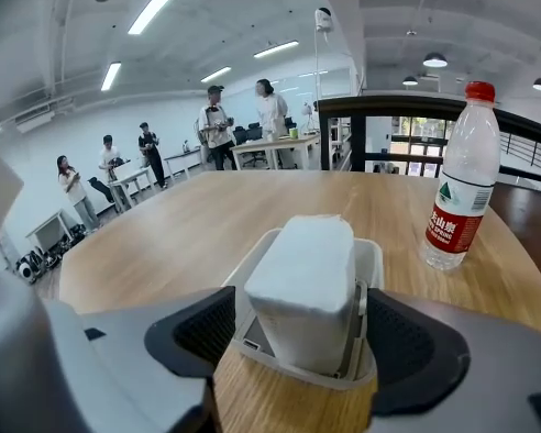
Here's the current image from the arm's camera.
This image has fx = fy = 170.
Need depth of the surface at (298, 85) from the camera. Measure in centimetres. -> Around 412.8 centimetres.
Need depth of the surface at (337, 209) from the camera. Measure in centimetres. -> Around 33.4 centimetres.
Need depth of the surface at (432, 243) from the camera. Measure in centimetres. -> Around 15.1 centimetres.
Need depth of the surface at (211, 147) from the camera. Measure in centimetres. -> Around 249.1 centimetres.
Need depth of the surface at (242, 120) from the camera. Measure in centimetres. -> Around 555.5 centimetres.
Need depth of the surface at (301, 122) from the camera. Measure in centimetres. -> Around 465.4 centimetres.
